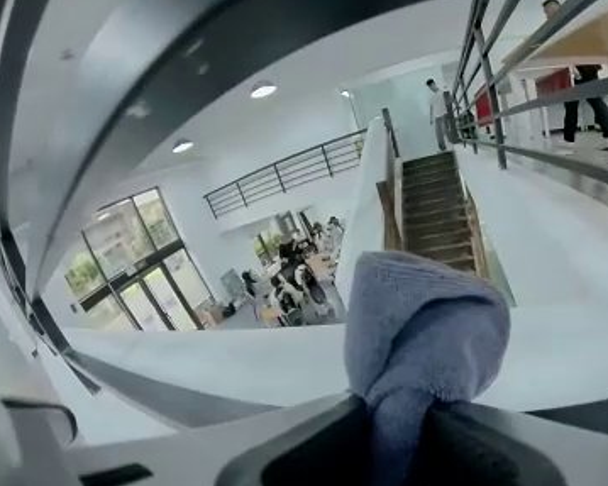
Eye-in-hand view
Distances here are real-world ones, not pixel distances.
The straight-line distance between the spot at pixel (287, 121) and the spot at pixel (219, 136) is 222 centimetres.
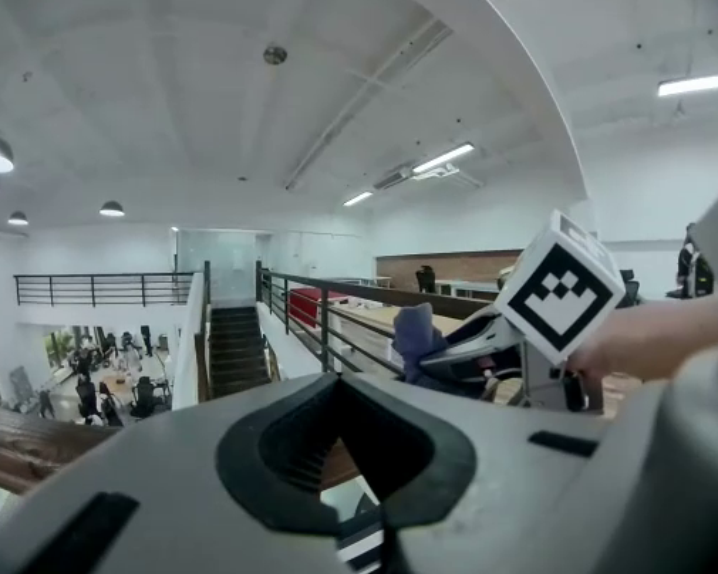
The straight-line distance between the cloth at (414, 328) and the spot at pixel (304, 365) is 228 centimetres.
